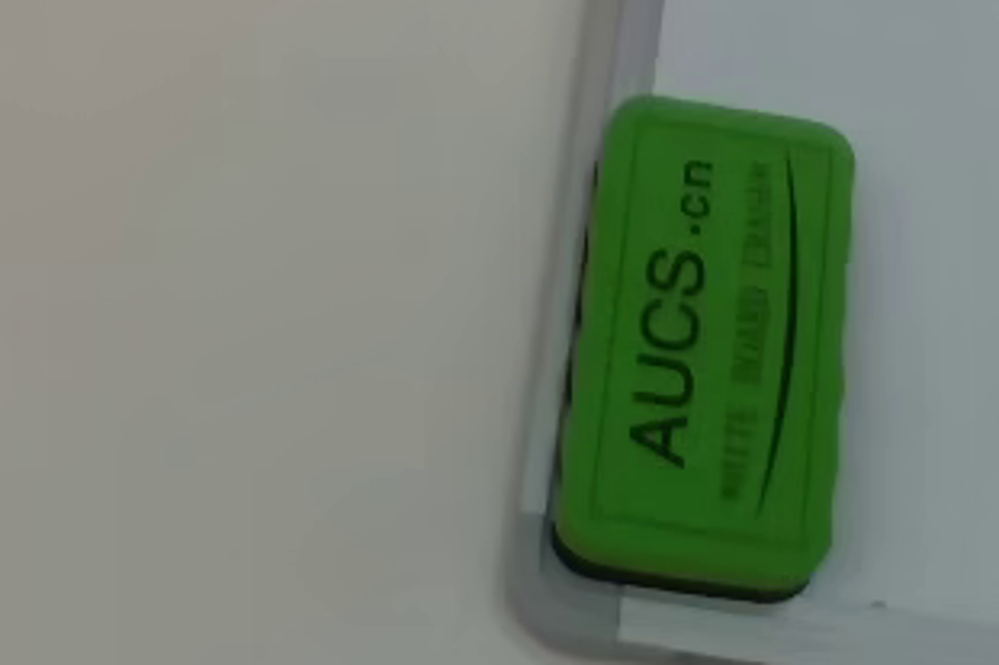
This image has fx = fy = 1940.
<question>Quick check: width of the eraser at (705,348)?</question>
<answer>I'd say 5.5 cm.</answer>
